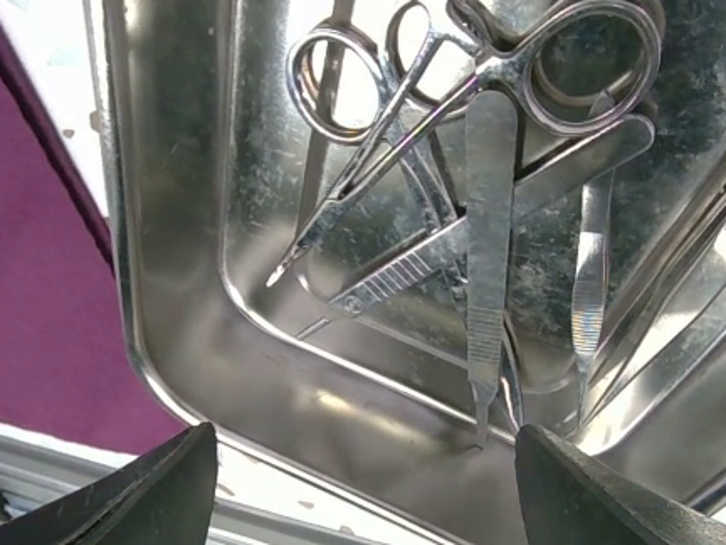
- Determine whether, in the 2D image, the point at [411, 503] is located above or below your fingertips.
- Below
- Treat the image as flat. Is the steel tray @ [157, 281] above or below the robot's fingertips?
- Above
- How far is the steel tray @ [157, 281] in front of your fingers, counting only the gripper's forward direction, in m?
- About 0.056 metres
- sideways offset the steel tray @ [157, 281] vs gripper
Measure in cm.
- 6.0 centimetres to the left
